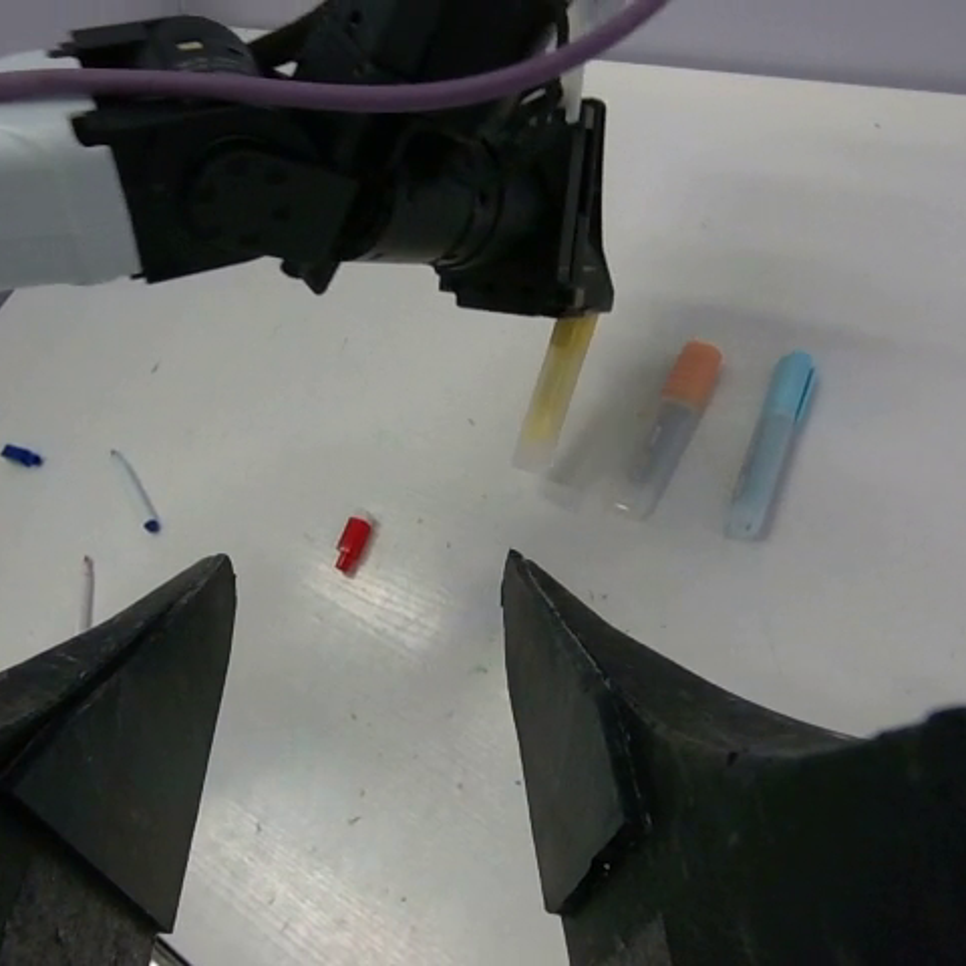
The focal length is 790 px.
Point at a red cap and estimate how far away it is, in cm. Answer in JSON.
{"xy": [353, 540], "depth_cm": 50.3}
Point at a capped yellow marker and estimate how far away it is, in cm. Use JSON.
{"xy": [558, 399], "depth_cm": 46.4}
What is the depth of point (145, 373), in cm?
64.8
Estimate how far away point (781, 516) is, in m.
0.436
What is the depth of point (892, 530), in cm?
41.4
